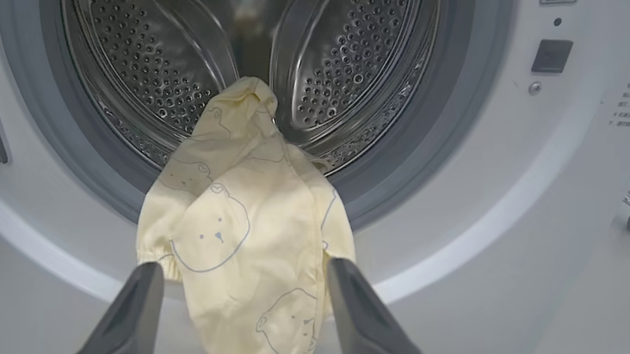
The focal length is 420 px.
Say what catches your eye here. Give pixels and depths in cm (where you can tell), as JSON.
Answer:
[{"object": "steel drum", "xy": [169, 26]}, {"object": "clothes", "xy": [246, 241]}, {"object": "grey gasket", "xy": [31, 94], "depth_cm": 25.1}]

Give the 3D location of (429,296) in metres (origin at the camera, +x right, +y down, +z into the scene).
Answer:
(0.088, 0.093, 0.337)

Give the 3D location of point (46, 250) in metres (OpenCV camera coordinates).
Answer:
(-0.206, 0.055, 0.292)

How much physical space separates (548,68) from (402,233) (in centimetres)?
13.3

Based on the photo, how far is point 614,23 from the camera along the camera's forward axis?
253 millimetres

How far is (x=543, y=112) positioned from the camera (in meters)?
0.279

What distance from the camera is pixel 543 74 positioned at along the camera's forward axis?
26.9 centimetres

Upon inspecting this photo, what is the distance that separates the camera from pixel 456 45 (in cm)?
28.9

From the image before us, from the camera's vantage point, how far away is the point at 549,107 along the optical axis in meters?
0.278

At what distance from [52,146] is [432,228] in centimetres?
27.5

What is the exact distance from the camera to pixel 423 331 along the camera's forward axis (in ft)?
1.196

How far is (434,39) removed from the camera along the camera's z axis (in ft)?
0.983

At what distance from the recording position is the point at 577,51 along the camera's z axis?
0.262 m

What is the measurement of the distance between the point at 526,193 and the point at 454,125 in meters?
0.070

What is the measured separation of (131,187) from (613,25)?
0.303 metres
